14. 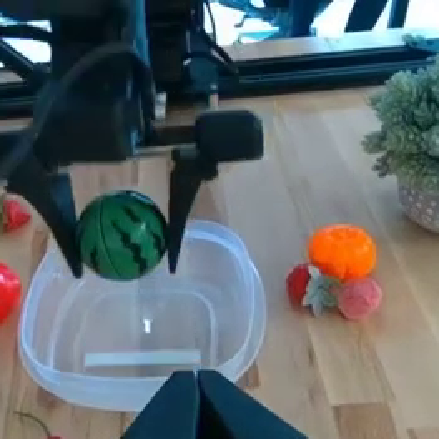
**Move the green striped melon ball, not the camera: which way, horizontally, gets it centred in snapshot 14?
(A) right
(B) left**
A

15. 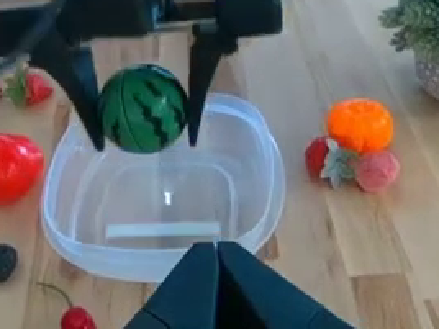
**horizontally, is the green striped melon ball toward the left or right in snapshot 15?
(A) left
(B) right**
A

